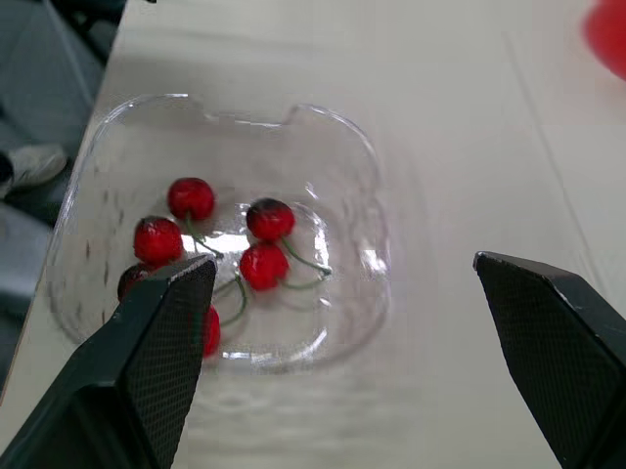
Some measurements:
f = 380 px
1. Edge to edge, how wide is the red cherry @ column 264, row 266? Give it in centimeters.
2.8
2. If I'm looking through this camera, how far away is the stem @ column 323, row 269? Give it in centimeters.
26.0
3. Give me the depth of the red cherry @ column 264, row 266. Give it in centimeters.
23.7
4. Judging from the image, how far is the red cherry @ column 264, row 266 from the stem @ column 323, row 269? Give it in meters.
0.044
